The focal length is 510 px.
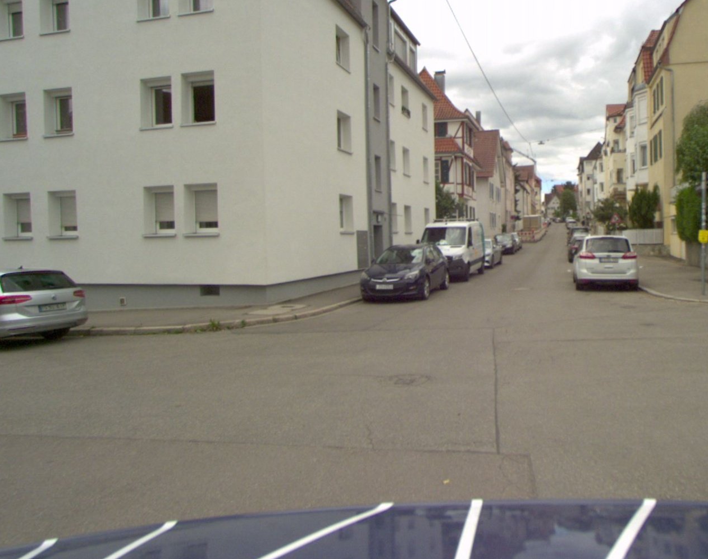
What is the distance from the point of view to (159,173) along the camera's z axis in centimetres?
1456

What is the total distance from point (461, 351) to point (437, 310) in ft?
15.4

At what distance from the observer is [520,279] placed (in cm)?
1861

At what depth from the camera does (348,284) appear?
707 inches

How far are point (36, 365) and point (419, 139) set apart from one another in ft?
63.8

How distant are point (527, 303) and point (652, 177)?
24642 millimetres

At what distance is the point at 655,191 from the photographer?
2735cm

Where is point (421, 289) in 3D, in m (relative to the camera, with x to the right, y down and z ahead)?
(1.83, 0.26, 13.24)

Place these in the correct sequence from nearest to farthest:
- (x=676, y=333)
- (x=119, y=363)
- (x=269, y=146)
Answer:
(x=676, y=333)
(x=119, y=363)
(x=269, y=146)

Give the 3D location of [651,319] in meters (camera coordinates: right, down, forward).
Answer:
(5.40, 0.78, 8.40)

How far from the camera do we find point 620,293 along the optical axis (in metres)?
13.2

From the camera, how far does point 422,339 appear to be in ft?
28.5

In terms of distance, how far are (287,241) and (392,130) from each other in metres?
9.74

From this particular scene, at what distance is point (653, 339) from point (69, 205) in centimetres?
1570

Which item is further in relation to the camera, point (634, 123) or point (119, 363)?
point (634, 123)

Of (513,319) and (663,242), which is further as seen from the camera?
(663,242)

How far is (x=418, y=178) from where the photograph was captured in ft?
82.9

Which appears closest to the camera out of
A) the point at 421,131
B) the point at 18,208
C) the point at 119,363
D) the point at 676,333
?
the point at 676,333

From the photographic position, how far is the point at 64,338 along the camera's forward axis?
39.7 ft

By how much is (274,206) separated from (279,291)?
2209 mm

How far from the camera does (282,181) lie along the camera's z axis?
46.0 feet

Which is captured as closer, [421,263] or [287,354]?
[287,354]

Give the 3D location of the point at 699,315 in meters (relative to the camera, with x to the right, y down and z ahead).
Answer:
(6.47, 0.72, 8.44)
